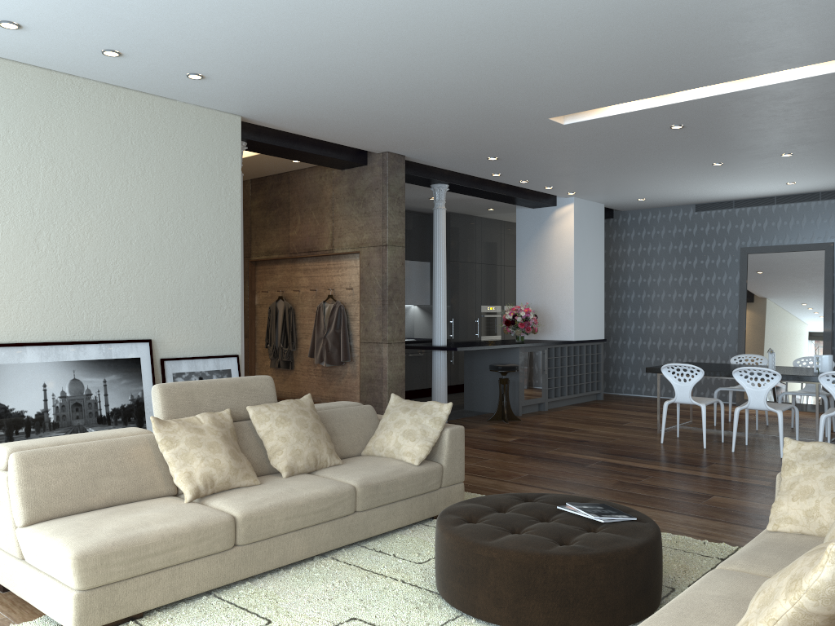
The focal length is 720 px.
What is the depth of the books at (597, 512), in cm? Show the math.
Opposite edges: (558, 507), (637, 519)
Actual size ≈ 38.4 cm
Size in pixels = √((637 − 558)² + (519 − 507)²) = 80 px
Distance from the camera = focal length × actual size / size in pixels = 720 × 38.4 / 80 = 345.6 cm
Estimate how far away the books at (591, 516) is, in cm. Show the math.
Opposite edges: (556, 506), (637, 520)
Actual size ≈ 39.2 cm
Size in pixels = √((637 − 556)² + (520 − 506)²) = 82 px
Distance from the camera = focal length × actual size / size in pixels = 720 × 39.2 / 82 = 344.2 cm
